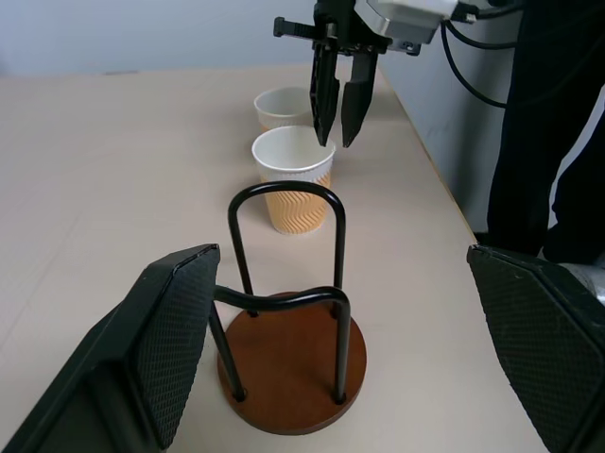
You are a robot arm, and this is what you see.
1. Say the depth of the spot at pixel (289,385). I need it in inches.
9.3 in
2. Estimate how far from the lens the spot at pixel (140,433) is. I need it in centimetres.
6.4 cm
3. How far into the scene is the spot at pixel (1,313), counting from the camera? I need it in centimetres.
30.0 cm
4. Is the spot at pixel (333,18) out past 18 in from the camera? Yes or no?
no
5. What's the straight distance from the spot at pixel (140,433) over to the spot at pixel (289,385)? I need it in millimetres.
184 mm
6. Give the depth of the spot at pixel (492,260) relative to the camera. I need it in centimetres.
9.1 cm
